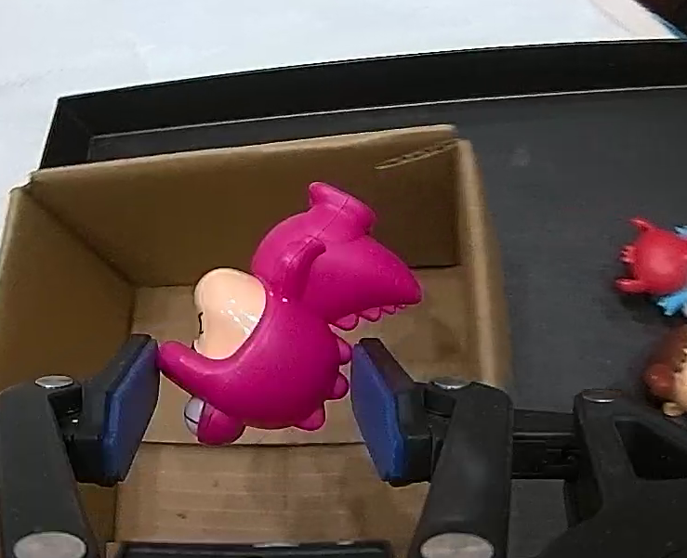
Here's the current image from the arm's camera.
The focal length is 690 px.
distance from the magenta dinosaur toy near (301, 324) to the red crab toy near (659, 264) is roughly 17.8 cm
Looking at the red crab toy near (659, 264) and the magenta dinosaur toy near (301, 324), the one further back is the red crab toy.
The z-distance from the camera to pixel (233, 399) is 12.9 cm.
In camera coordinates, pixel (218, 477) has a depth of 26.7 cm.
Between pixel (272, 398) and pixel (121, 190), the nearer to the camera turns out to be pixel (272, 398).
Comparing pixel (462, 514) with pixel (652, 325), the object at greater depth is pixel (652, 325).
